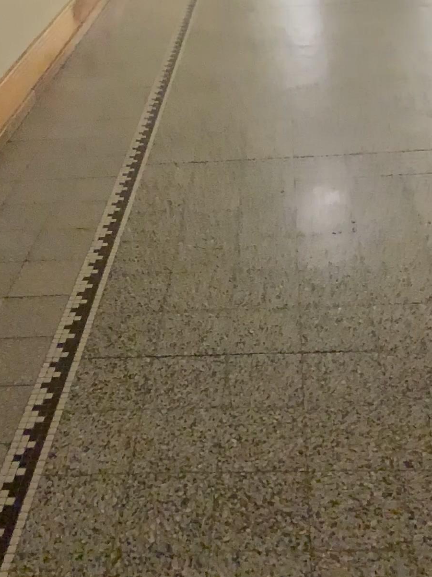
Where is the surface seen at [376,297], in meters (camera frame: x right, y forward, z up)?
(0.46, 2.16, -0.02)

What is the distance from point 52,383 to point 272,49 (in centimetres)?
264

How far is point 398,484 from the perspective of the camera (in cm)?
162

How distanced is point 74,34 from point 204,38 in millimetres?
828

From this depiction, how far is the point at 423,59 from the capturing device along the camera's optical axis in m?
3.70

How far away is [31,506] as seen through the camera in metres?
1.68

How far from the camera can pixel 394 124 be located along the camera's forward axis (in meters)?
3.11

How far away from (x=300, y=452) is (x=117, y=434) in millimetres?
438

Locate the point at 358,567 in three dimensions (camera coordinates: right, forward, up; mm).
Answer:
(272, 1468, -529)

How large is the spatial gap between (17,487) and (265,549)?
578mm

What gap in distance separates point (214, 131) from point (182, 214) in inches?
27.3

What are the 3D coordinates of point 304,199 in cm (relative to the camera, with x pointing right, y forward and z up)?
(31, 267, 31)

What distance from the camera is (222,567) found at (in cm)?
150

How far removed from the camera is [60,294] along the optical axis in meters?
2.32

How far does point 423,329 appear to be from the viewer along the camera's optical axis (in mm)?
2022

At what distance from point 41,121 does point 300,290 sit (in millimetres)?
1829

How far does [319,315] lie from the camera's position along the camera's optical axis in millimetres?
2120

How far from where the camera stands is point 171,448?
1772mm
